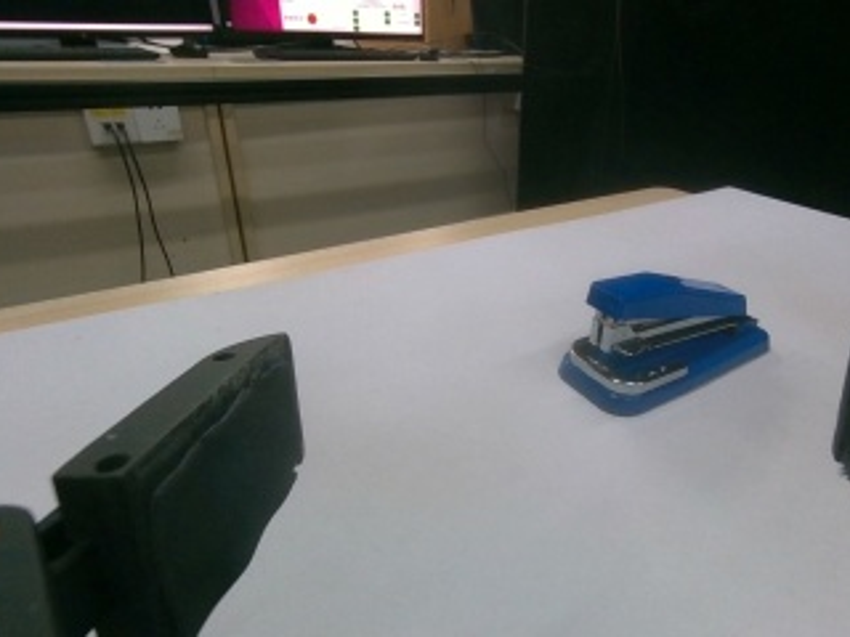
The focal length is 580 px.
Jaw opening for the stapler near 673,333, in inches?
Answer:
Looks like 2.7 inches.
